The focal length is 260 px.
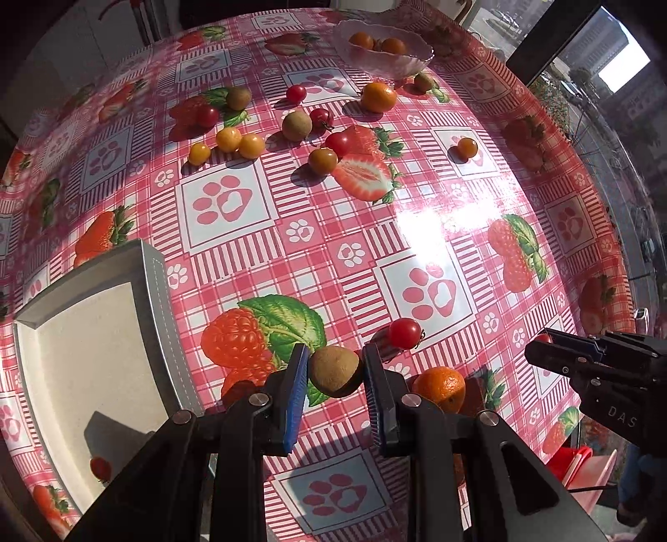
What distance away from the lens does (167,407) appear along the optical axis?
14.2cm

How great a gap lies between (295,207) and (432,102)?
0.232m

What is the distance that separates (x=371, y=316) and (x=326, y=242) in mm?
63

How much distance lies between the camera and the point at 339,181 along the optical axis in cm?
19.9

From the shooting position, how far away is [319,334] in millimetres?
173

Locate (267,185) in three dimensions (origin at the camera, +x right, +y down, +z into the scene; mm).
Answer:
(-54, -79, 189)

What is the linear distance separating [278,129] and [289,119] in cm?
2.6

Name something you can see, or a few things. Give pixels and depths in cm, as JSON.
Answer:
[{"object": "brown kiwi-like fruit", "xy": [334, 370], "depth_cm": 10.4}, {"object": "tablecloth", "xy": [291, 233], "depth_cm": 18.4}, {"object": "orange", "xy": [439, 385], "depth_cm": 14.9}, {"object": "white tray", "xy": [158, 292], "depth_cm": 13.8}]

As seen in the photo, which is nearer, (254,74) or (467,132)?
(254,74)

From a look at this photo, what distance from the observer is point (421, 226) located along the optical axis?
201mm

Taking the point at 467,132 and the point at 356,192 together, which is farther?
the point at 467,132

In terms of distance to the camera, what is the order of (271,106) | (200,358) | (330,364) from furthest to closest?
1. (271,106)
2. (200,358)
3. (330,364)

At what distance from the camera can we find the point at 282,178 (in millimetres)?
192

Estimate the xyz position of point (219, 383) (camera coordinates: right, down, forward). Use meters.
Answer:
(-0.080, 0.068, 0.156)

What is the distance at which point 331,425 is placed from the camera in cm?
16.1

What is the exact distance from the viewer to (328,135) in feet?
0.622

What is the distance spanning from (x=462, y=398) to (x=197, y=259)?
213 mm

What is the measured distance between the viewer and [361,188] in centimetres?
20.0
